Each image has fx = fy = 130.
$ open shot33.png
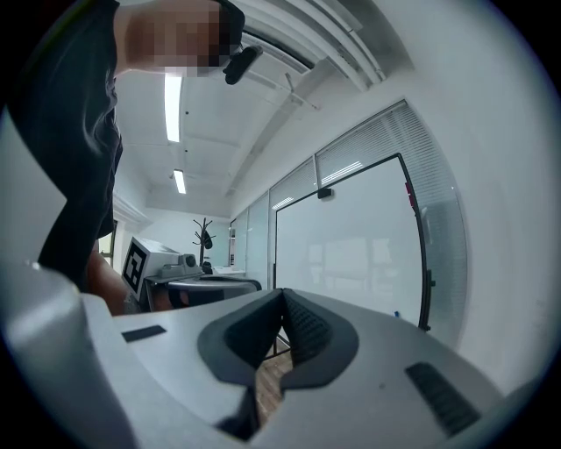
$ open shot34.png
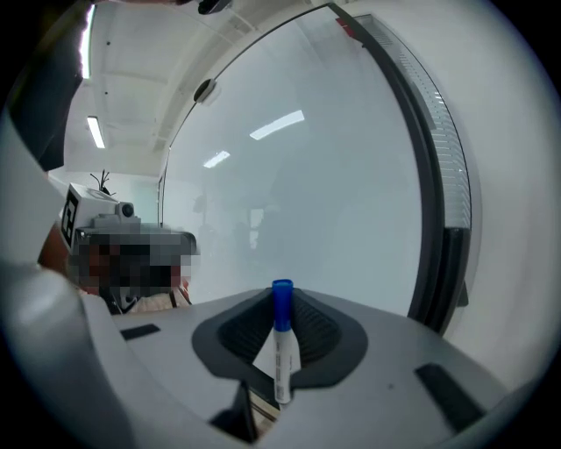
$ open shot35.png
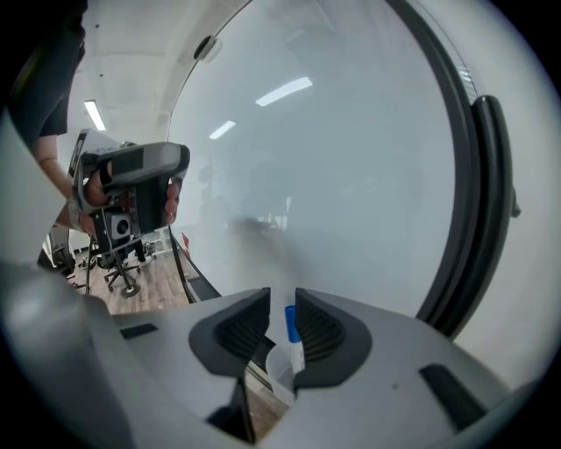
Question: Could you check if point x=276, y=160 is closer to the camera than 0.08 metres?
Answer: No

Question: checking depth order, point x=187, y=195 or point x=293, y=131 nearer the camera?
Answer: Point x=293, y=131

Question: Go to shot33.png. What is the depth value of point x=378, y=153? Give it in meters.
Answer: 0.89 metres

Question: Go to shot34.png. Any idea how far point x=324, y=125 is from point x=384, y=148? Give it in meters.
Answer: 0.07 metres

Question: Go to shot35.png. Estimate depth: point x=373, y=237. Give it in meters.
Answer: 0.09 metres

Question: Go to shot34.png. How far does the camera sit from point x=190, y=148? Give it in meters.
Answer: 0.40 metres

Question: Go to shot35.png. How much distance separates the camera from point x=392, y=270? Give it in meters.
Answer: 0.08 metres

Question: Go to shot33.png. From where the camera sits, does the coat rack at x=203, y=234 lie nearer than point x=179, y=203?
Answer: Yes

